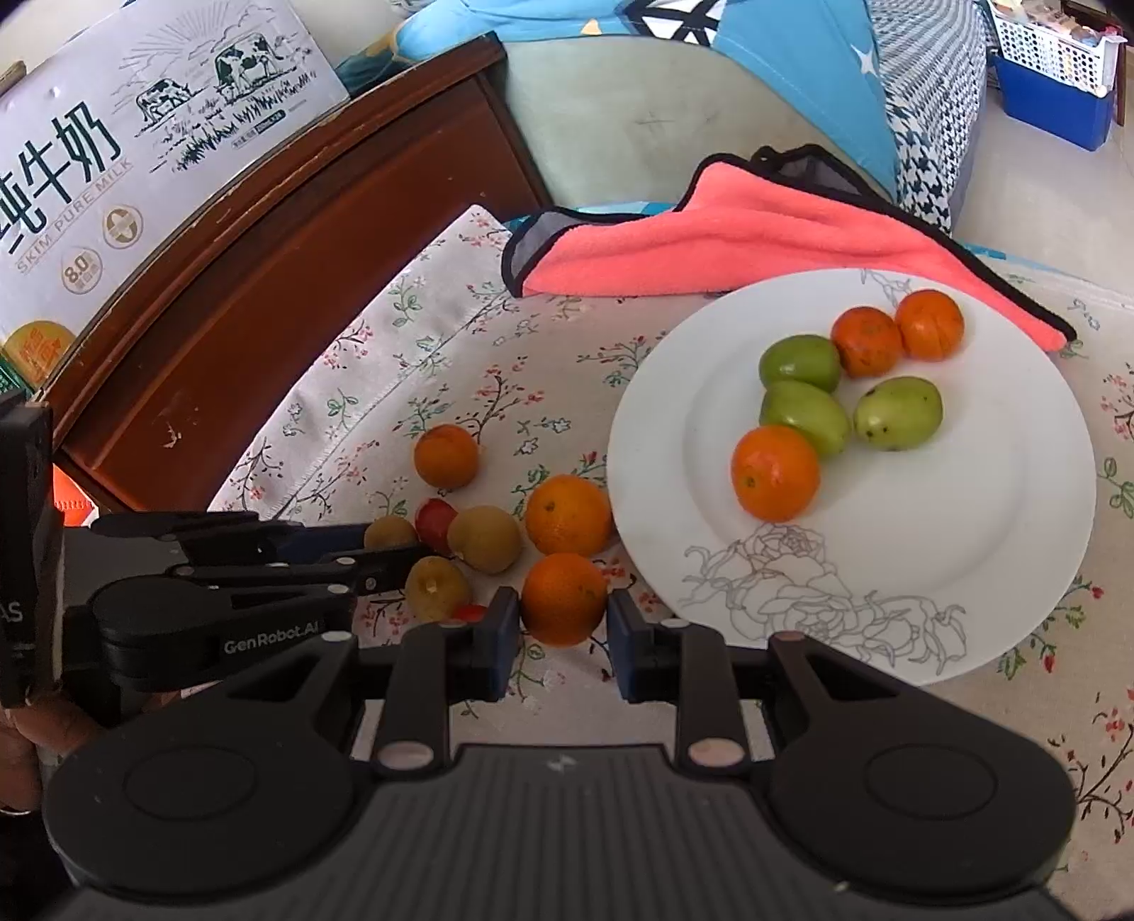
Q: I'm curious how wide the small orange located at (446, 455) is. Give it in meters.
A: Approximately 0.031 m.
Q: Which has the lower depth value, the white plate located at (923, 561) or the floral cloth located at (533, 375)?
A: The white plate.
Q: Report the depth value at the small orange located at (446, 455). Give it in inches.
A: Approximately 9.6 in.
